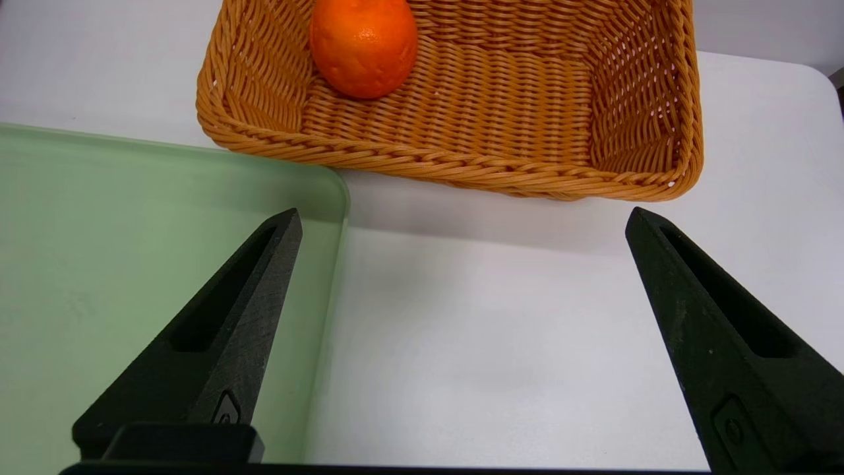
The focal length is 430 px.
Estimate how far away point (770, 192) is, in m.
0.353
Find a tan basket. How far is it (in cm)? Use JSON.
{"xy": [543, 107], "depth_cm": 34.0}
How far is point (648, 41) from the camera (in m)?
0.299
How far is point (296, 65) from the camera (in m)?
0.321
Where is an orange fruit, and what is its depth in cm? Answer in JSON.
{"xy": [364, 35], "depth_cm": 27.0}
